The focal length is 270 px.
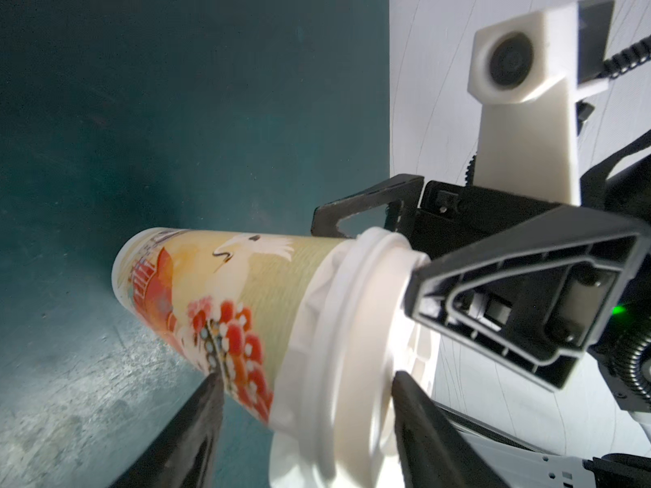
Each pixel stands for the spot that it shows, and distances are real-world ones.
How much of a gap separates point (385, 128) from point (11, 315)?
55.1 cm

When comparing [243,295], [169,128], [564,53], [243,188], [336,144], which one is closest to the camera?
[243,295]

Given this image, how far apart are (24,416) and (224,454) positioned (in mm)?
180

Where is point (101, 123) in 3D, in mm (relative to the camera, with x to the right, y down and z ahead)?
(-132, -66, 150)

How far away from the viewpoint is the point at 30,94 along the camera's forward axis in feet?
0.406

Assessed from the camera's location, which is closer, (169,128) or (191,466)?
(191,466)

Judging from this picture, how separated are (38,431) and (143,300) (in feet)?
0.325

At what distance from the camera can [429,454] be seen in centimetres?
6.5

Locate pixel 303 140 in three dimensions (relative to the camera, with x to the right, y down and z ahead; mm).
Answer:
(-27, -113, 316)

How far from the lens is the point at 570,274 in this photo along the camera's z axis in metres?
0.113

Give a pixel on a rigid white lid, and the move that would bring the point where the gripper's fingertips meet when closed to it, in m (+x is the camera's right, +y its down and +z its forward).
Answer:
(360, 321), offset (0.016, -0.028, -0.020)

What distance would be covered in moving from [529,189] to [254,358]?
5.51 inches

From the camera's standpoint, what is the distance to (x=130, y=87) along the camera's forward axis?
16.0 cm

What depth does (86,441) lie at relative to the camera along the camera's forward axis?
6.45 inches

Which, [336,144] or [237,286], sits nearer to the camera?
[237,286]

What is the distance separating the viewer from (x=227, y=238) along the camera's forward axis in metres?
0.120

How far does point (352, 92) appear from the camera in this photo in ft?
1.318

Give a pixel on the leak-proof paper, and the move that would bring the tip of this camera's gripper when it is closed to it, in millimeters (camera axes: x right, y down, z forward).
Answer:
(309,304), offset (1, -32, -16)

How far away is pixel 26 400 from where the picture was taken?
0.452 ft
